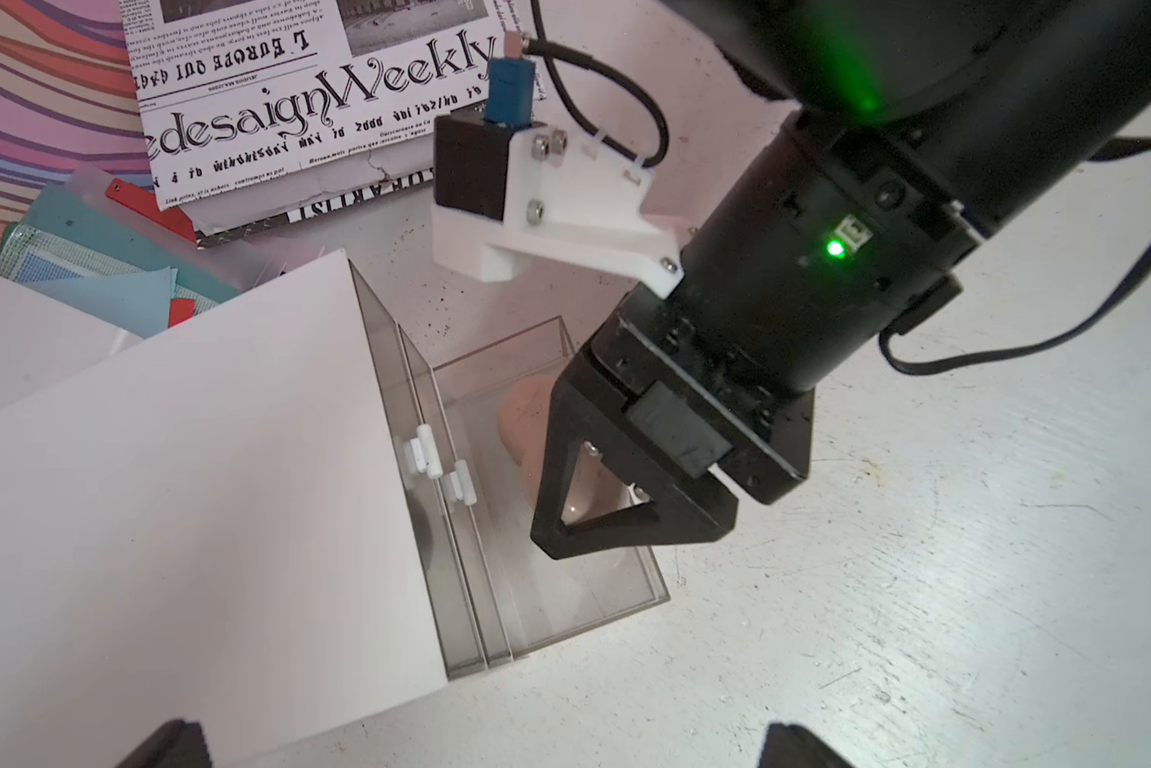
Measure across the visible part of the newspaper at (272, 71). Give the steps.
True span ≈ 24.6 cm
Opposite edges: (137, 97), (513, 26)
Apparent span = √((513 − 137)² + (97 − 26)²) = 383 px
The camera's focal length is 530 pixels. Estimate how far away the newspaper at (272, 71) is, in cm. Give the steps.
Distance = focal length × true span / apparent span = 530 × 24.6 / 383 = 34.0 cm
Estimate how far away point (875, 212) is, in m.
0.127
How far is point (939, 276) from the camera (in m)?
0.135
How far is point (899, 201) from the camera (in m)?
0.125
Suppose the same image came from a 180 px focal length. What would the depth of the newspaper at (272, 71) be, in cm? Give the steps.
Distance = focal length × true span / apparent span = 180 × 24.6 / 383 = 11.6 cm
